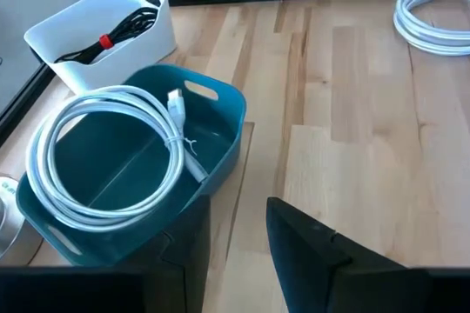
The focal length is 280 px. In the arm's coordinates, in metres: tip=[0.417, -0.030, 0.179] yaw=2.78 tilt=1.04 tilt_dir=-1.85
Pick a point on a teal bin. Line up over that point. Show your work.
Teal bin: pixel (110, 150)
Spot straight below the gripper: (252, 306)
Gap right in the picture ≈ -0.145 m
Gap up in the picture ≈ 0.156 m
Picture right, in the arm's axes = (cos(yaw), sin(yaw)) = (cos(2.78), sin(2.78)) = (-0.935, 0.354)
Picture up, in the arm's axes = (-sin(yaw), cos(yaw)) = (-0.354, -0.935)
Move = gap right × picture right + gap up × picture up = -0.145 × (-0.935, 0.354) + 0.156 × (-0.354, -0.935) = (0.080, -0.197) m
Goal = tip + move = (0.417, -0.030) + (0.080, -0.197) = (0.497, -0.227) m
Distance to move = √(0.080² + (-0.197)²) = 0.213 m
Already lined up (within 0.02 m)? 0.213 ≥ 0.02, so no
